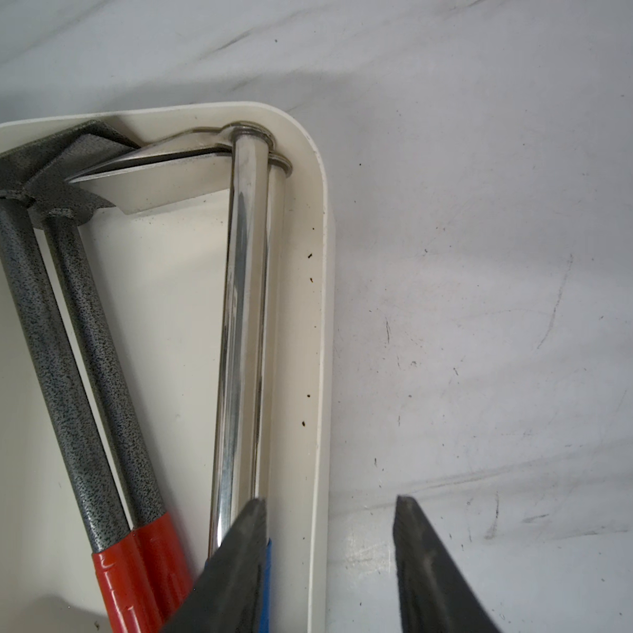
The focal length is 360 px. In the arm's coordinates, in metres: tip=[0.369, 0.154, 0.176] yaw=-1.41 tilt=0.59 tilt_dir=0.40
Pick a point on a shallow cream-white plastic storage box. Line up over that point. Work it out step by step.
Shallow cream-white plastic storage box: pixel (1, 550)
Going straight down, the gripper lands at: (367, 420)
Gap right in the picture ≈ -0.270 m
Gap up in the picture ≈ -0.094 m
Picture right, in the arm's axes = (cos(yaw), sin(yaw)) = (cos(-1.41), sin(-1.41)) = (0.160, -0.987)
Picture up, in the arm's axes = (-sin(yaw), cos(yaw)) = (0.987, 0.160)
Move = gap right × picture right + gap up × picture up = -0.270 × (0.160, -0.987) + (-0.094) × (0.987, 0.160) = (-0.136, 0.251) m
Target = tip + move = (0.369, 0.154) + (-0.136, 0.251) = (0.233, 0.405) m
Length of the move = √((-0.136)² + 0.251²) = 0.285 m
Lined up before moving (within 0.02 m)? 0.285 ≥ 0.02, so no
